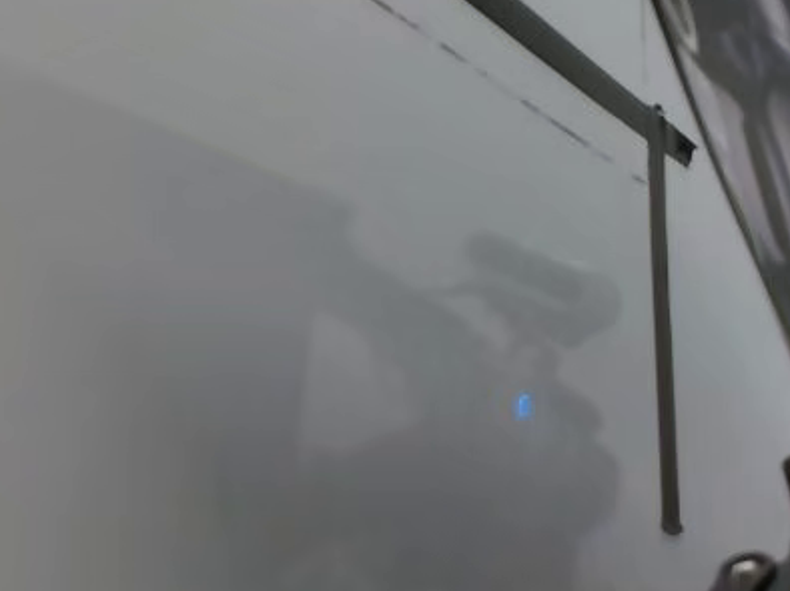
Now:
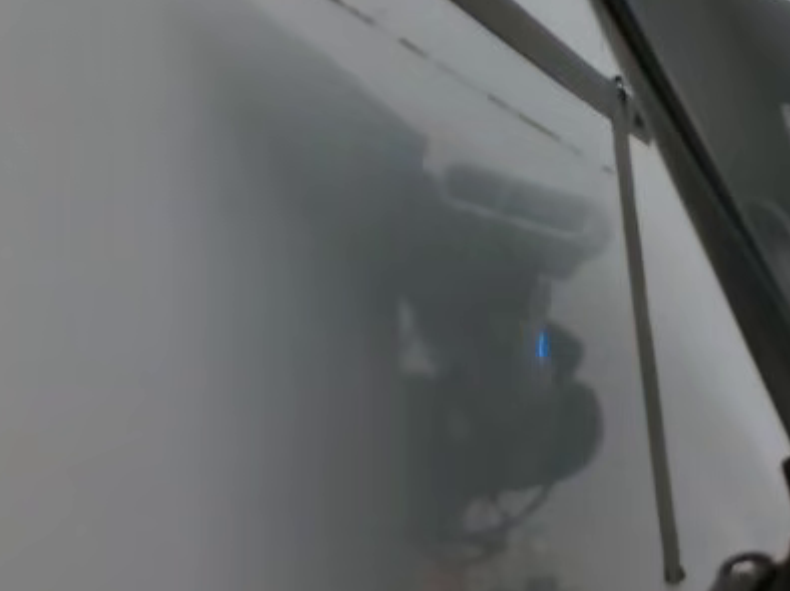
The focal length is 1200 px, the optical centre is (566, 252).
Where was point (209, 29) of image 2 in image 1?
[279, 14]
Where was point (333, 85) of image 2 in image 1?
[378, 69]
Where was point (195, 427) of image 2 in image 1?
[239, 286]
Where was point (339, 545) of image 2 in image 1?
[346, 403]
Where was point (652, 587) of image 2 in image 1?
[646, 534]
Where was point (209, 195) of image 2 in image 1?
[267, 129]
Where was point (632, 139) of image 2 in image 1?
[669, 159]
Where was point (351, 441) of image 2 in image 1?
[365, 331]
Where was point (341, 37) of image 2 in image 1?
[389, 35]
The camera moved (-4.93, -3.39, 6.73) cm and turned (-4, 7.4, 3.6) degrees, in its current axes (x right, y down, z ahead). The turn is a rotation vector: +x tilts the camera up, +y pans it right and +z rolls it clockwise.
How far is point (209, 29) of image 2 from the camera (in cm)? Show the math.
Same point in image 1: (279, 14)
Lens distortion: small
Corrected for the turn = (279, 14) rotated by (4, -7.4, -3.6) degrees = (84, -62)
Shift in x = 84 - 209 = -125 px
Pixels from centre = 84 - 566 = -482 px
Depth = (focal length * move right - pixels from centre * move ahead) / shift = (1200 * (-4.93) - (-482) * 6.73) / (-125) = (-5916 - (-3243.86)) / (-125) = -2672.14 / (-125) = 21.4 cm
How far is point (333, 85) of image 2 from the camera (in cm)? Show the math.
Same point in image 1: (378, 69)
Lens distortion: small
Corrected for the turn = (378, 69) rotated by (4, -7.4, -3.6) degrees = (197, -7)
Shift in x = 197 - 333 = -136 px
Pixels from centre = 197 - 566 = -369 px
Depth = (focal length * move right - pixels from centre * move ahead) / shift = (1200 * (-4.93) - (-369) * 6.73) / (-136) = (-5916 - (-2483.37)) / (-136) = -3432.63 / (-136) = 25.2 cm
